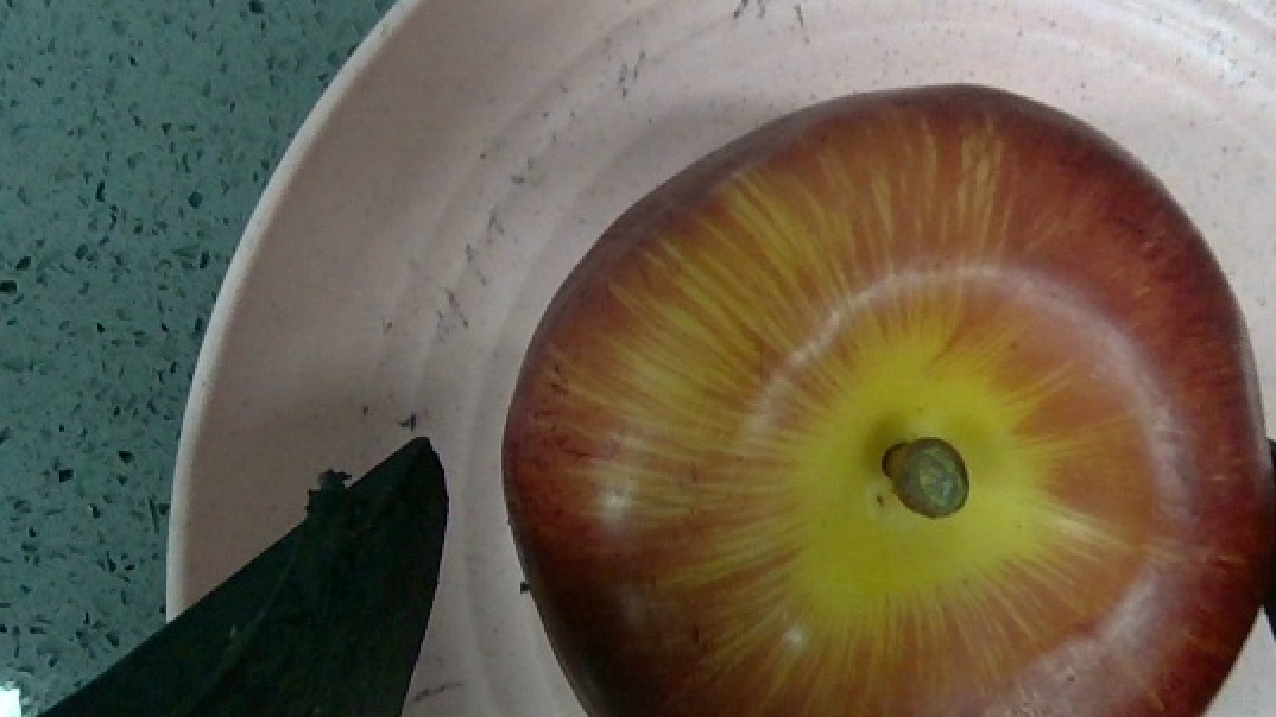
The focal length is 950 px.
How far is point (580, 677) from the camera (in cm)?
8.4
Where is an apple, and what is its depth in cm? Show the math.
Pixel: (899, 478)
Opposite edges: (557, 652), (1239, 311)
Span in pixels = √((1239 − 557)² + (652 − 311)²) = 762 px
True span ≈ 6.9 cm
Depth = focal length × true span ÷ span in pixels = 950 × 6.9 ÷ 762 = 8.6 cm
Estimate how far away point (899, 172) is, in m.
0.084
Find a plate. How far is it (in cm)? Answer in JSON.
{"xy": [699, 29], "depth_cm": 14.9}
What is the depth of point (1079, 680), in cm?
8.0
